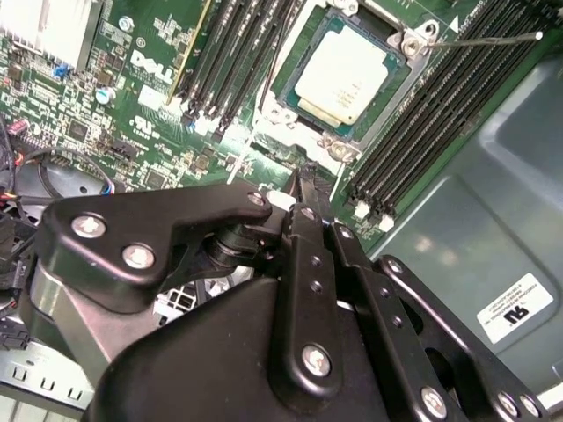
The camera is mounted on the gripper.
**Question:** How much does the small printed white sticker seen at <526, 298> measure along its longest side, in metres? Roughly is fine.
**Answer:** around 0.03 metres

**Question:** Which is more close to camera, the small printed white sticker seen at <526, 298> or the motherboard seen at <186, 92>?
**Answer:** It looks like the small printed white sticker is nearer.

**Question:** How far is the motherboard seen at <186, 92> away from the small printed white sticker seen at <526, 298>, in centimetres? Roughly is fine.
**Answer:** ~20 centimetres

